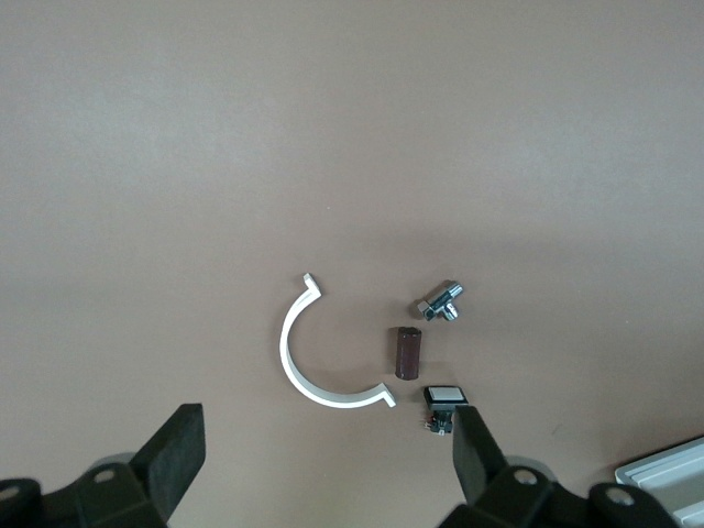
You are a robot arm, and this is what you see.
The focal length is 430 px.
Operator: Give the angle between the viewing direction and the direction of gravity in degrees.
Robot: 12
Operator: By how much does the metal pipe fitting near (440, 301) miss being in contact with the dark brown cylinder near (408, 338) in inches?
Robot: 0.7
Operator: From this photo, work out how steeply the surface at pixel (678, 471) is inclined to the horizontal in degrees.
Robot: 4
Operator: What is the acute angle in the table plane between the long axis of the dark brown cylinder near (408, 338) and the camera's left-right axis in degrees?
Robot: 90
